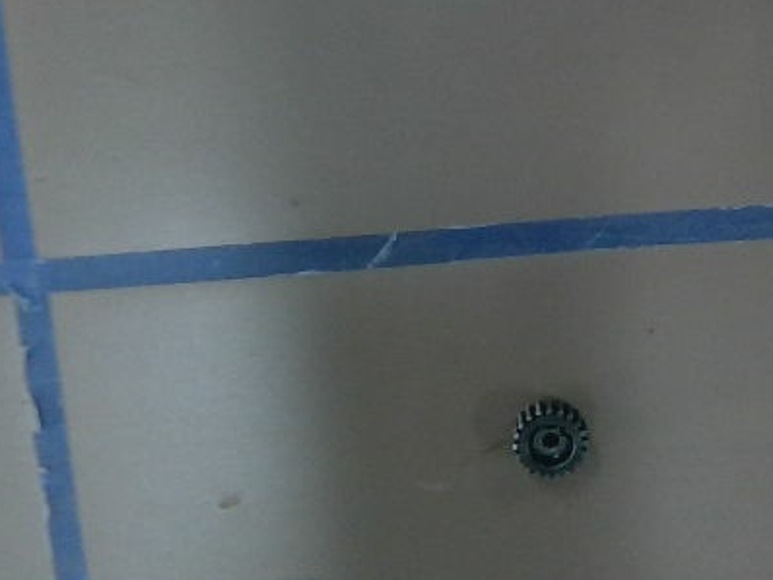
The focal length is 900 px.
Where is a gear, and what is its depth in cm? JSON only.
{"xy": [552, 435], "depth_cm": 26.7}
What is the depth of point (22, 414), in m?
0.267
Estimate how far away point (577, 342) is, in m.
0.266
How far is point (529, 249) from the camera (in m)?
0.261
